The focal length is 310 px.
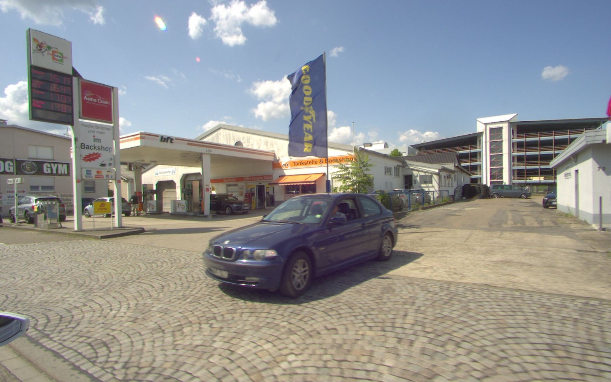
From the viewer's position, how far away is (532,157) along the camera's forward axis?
67.3m

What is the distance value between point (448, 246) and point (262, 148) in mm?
22276

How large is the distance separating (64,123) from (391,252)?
43.7 ft

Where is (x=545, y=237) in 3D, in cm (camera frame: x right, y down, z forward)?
(737, 122, 960)

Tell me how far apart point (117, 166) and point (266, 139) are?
51.4ft

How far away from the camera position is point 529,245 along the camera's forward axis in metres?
8.46

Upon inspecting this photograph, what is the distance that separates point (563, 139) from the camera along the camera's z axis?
60893 millimetres

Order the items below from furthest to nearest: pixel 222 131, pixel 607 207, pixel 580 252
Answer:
1. pixel 222 131
2. pixel 607 207
3. pixel 580 252

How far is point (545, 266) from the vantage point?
19.3ft

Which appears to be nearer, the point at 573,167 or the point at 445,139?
the point at 573,167

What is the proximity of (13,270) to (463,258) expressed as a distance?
31.0 ft

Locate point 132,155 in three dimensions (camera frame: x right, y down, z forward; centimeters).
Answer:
(-1255, -286, 2262)

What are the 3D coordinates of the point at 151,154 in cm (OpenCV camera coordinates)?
(-1091, -288, 2215)

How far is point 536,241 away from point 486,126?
68504mm

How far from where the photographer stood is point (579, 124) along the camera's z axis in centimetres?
6359

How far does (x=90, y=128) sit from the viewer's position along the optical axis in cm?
1310

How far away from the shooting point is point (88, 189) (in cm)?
4323

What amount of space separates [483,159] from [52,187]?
74.5m

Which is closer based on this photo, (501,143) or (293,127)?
(293,127)

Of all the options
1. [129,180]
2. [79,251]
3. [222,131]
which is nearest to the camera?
[79,251]

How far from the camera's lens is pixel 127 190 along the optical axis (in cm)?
5806

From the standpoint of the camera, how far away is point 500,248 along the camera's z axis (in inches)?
313

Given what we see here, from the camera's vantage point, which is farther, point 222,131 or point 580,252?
point 222,131
